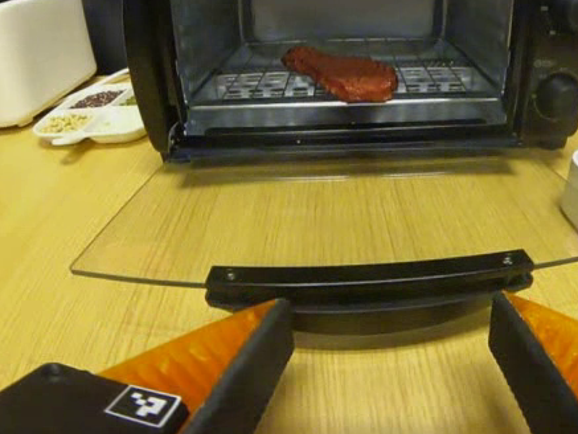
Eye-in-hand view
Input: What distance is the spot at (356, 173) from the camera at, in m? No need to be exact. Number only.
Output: 0.31
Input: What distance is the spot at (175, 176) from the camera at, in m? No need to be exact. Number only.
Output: 0.34
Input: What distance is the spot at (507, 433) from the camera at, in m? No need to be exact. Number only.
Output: 0.14
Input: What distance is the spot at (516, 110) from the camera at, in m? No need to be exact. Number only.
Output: 0.27
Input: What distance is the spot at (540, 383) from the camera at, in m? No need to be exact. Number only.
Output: 0.09
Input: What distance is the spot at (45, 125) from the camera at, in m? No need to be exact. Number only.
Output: 0.40
